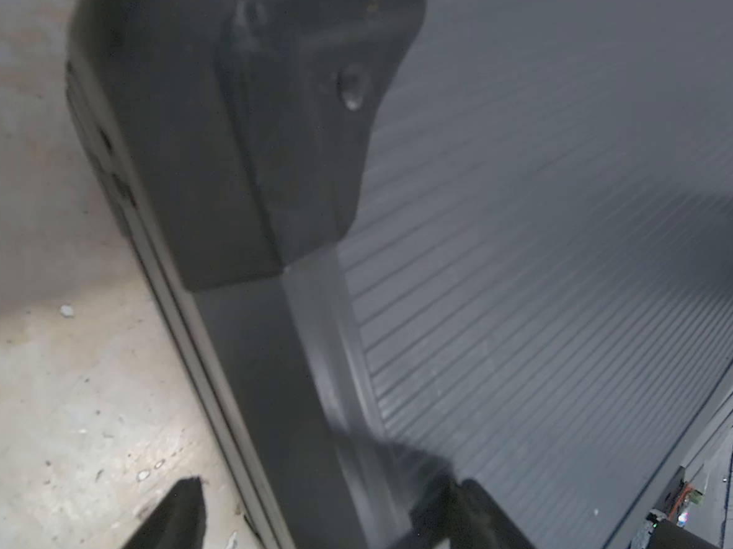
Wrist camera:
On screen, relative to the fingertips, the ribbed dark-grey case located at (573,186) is higher.
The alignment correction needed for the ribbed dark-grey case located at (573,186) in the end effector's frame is 0.07 metres to the right and 0.05 metres up.
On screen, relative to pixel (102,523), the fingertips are higher.
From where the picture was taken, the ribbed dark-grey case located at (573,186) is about 0.11 metres away.
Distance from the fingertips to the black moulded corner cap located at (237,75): 0.08 metres.
